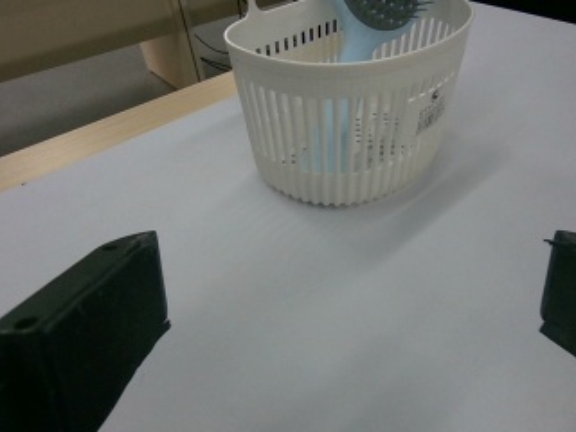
[request] Which of the basket at 350,112 and the surface at 495,90 is the camera farther from?
[reply] the surface at 495,90
[request] Locate the brush handle and estimate the distance from the camera (millimeters).
[reply] 359,44, 257 millimeters
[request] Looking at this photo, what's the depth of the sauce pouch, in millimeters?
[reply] not in this picture
[request] Are the camera and the surface at 99,337 separated by more than 100 millimeters?
[reply] nope
